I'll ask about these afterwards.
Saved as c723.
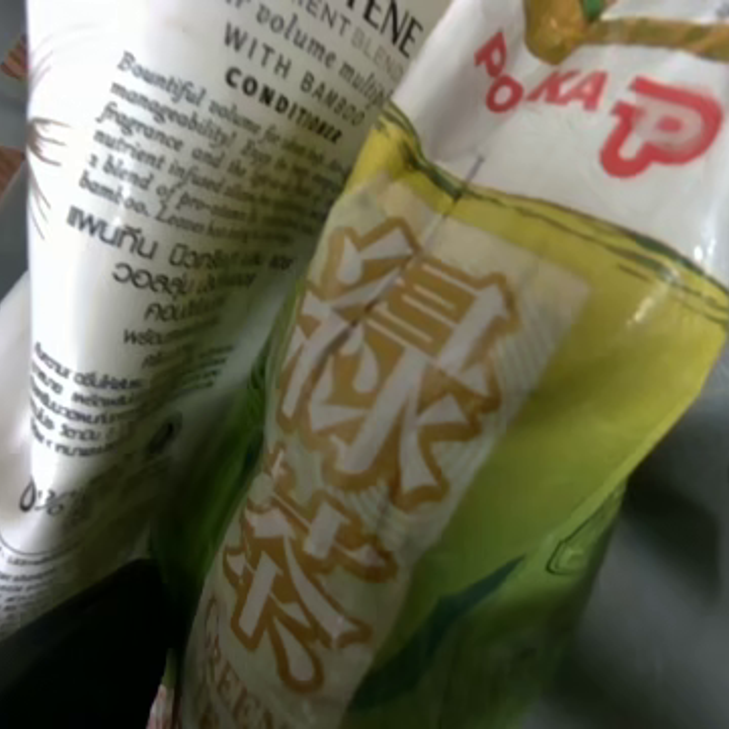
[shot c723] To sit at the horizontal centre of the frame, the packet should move left.
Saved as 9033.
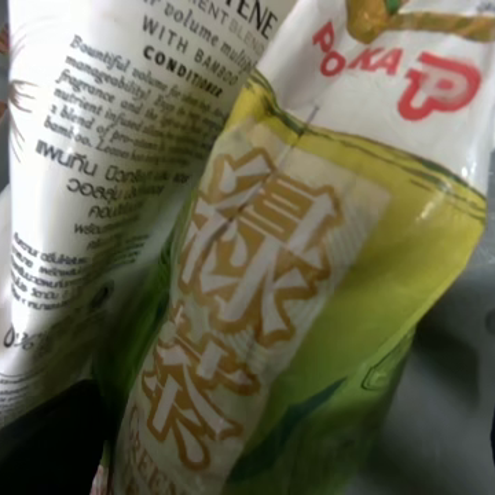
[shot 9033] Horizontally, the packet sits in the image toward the right.
